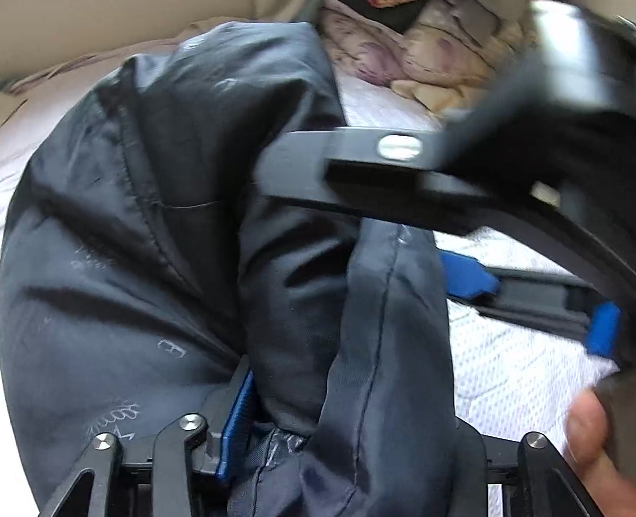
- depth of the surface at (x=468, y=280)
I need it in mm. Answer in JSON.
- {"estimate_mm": 106}
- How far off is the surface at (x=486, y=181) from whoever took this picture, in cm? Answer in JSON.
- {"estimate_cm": 5.0}
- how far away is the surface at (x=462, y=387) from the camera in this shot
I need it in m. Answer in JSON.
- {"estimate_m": 0.222}
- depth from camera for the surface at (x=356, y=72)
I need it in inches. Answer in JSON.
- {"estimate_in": 21.7}
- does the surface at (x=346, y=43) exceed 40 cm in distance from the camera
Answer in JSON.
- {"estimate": true}
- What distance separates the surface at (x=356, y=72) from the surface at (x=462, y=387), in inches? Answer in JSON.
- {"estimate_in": 23.4}
